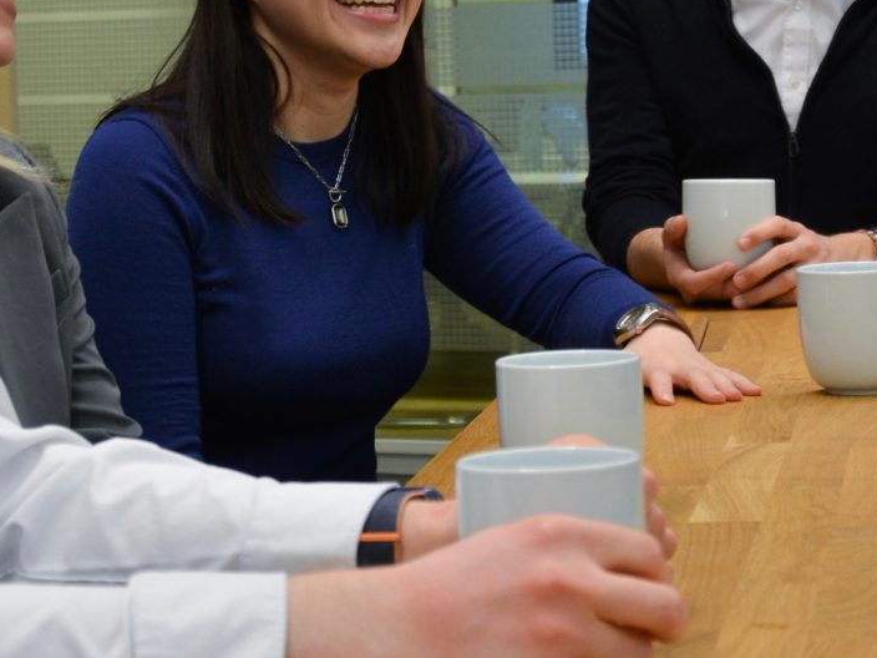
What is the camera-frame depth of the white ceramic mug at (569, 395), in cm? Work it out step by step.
Edges: (496, 401), (643, 401)
Actual span across the view ≈ 11.0 cm
Span in pixels = 643 - 496 = 147 px
Focal length ≈ 2210 px
Distance from the camera = focal length * actual span / span in pixels = 2210 * 11.0 / 147 = 165.4 cm
